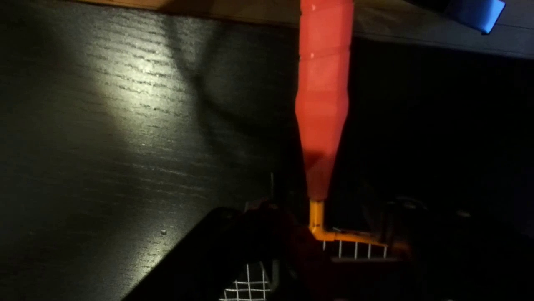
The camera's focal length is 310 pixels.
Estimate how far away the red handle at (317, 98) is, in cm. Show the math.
Actual size: about 2.5 cm
Endpoints: (296, 98), (348, 100)
Size in the image = sqrt((348 - 296)^2 + (100 - 98)^2) = 52 px
Depth = focal length * actual size / size in the image = 310 * 2.5 / 52 = 14.9 cm
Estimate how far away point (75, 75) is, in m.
0.174
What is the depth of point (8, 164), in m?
0.195
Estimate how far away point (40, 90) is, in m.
0.178
